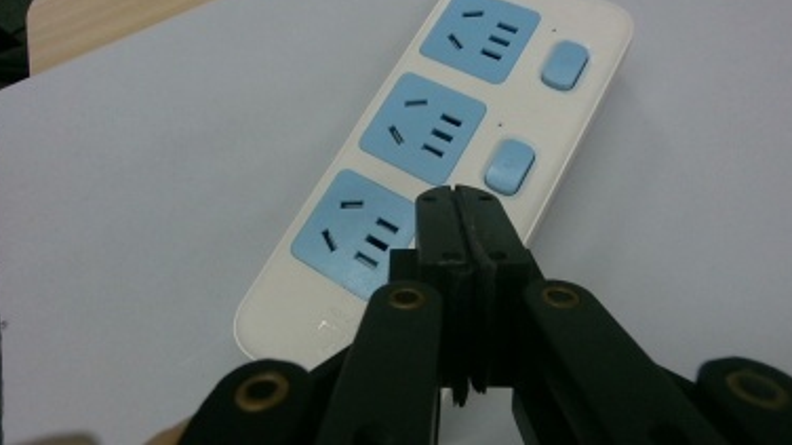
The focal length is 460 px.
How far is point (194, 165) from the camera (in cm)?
20.0
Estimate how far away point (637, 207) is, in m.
0.166
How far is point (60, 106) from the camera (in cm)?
22.3
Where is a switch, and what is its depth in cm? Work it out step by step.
Pixel: (512, 163)
Opposite edges: (491, 158), (525, 175)
Span in the image = sqrt((525 - 491)^2 + (175 - 158)^2) = 38 px
Actual span: about 1.2 cm
Distance from the camera = focal length * actual span / span in the image = 460 * 1.2 / 38 = 14.5 cm
